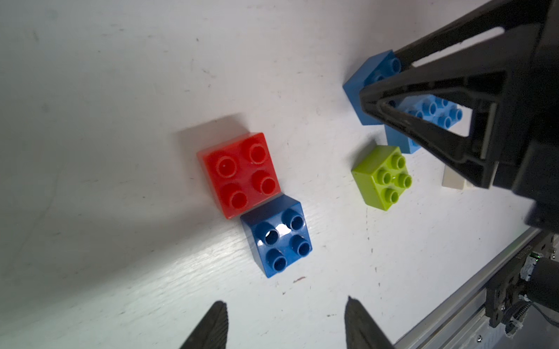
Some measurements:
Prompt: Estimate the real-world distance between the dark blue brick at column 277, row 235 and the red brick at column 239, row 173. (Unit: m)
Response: Close to 0.036m.

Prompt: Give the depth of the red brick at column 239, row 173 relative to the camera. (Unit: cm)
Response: I'd say 11.3cm.

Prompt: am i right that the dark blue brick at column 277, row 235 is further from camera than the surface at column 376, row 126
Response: No

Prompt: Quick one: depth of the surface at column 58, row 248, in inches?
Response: It's about 4.0in away.

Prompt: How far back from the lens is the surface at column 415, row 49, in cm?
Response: 14.9cm from the camera.

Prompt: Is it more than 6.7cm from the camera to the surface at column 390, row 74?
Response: Yes

